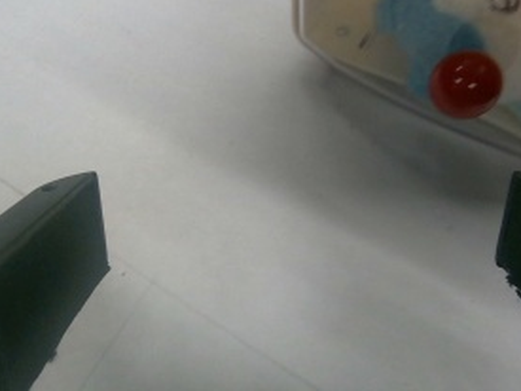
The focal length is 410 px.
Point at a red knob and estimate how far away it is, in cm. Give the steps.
Pixel: (465, 76)
Edges: (466, 52), (466, 118)
Apparent size = 118 - 52 = 66 px
Physical size ≈ 1.6 cm
Distance = focal length * physical size / apparent size = 410 * 1.6 / 66 = 9.9 cm
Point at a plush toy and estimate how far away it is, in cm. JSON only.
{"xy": [487, 35], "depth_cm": 11.8}
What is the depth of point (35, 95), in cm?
18.5
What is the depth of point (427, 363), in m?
0.128
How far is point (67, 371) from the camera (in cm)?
13.6
